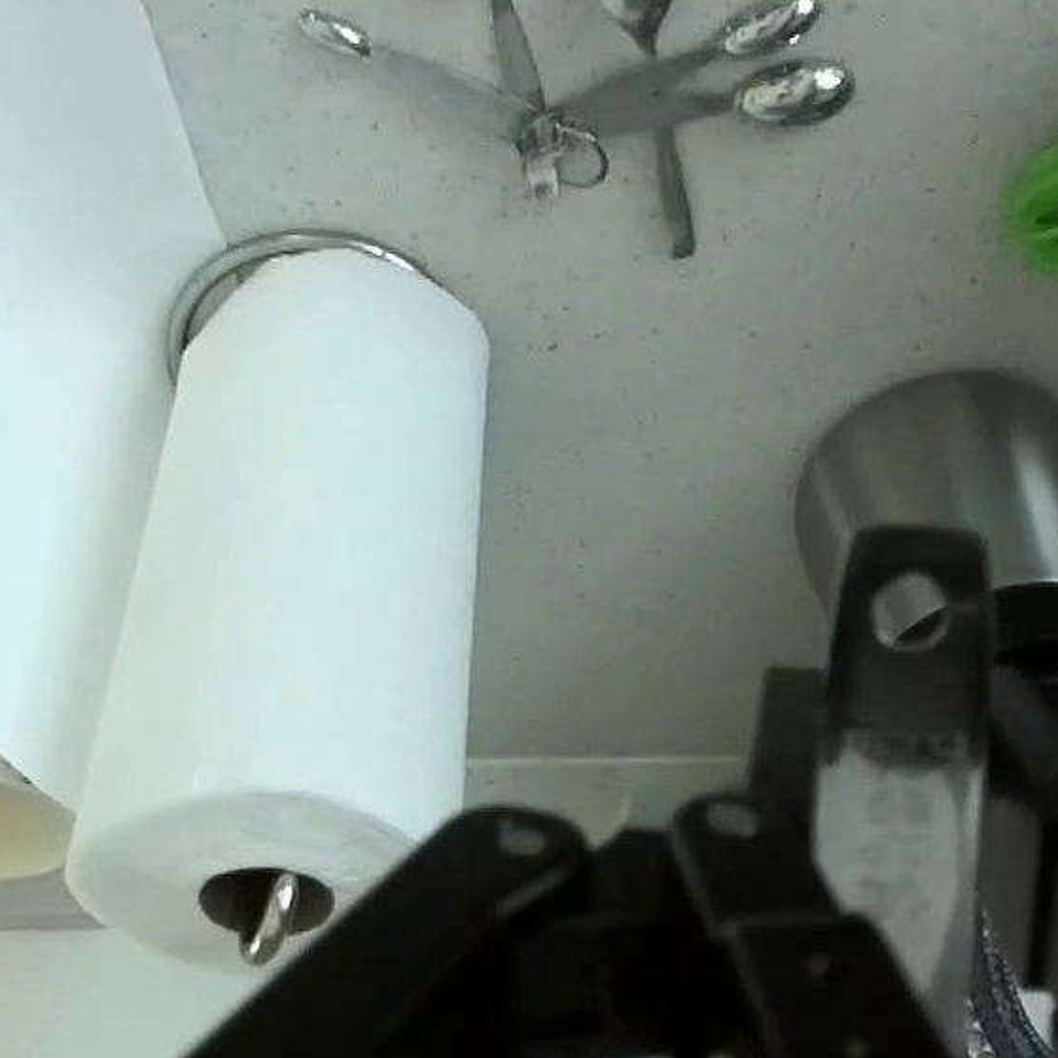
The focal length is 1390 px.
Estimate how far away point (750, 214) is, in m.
0.608
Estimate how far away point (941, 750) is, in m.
0.153
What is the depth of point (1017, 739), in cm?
15.5
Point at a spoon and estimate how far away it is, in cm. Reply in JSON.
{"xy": [795, 91], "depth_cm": 55.8}
